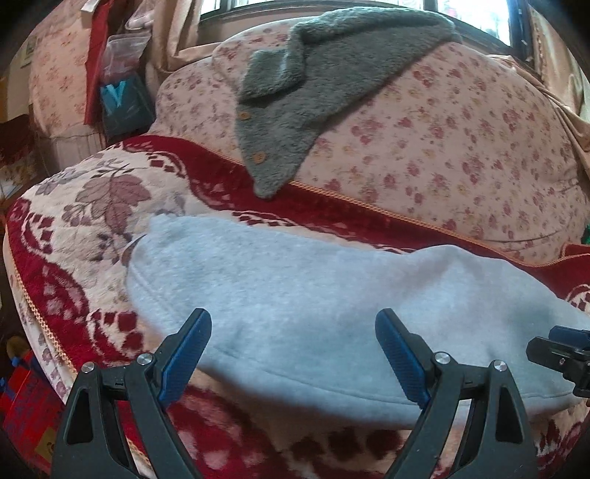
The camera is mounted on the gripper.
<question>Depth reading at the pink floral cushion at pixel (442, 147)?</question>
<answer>Roughly 373 mm</answer>
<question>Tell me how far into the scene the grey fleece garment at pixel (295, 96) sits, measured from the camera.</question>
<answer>Roughly 405 mm</answer>
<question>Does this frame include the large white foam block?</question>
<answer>No</answer>
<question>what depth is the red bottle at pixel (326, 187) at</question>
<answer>No red bottle in view</answer>
